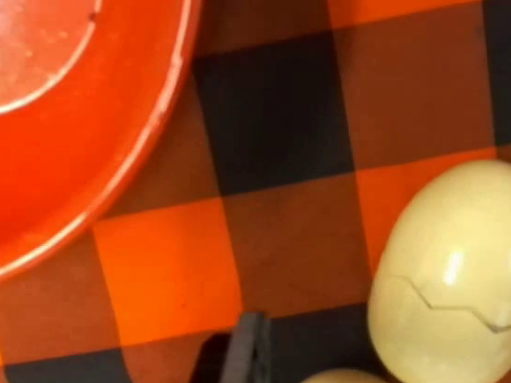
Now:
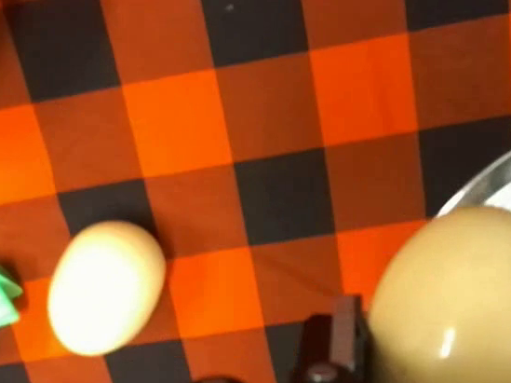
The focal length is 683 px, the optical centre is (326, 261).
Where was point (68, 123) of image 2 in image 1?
[270, 226]
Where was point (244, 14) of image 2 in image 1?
out of view
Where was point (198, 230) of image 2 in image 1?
hidden
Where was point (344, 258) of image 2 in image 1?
out of view
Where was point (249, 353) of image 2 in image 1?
out of view
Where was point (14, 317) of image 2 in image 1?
out of view
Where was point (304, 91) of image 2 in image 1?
out of view
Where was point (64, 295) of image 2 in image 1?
out of view
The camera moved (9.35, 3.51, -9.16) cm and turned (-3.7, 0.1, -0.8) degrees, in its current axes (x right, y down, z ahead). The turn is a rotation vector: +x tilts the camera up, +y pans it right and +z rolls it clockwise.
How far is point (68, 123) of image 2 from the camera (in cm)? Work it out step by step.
In image 1: (270, 226)
Lens distortion: small
Without the rotation = (270, 226) rotated by (3.7, -0.1, 0.8) degrees = (269, 181)
Parallax in x = 269 - 68 = 201 px
Pixels from centre = 269 - 326 = -57 px
Depth = (focal length * move right - pixels from centre * move ahead) / parallax = (683 * 9.35 - (-57) * (-9.16)) / 201 = (6386.05 - 522.12) / 201 = 5863.93 / 201 = 29.2 cm
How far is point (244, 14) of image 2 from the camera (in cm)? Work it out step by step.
In image 1: out of view, so can't triangulate
Estimated depth ~ 27.3 cm
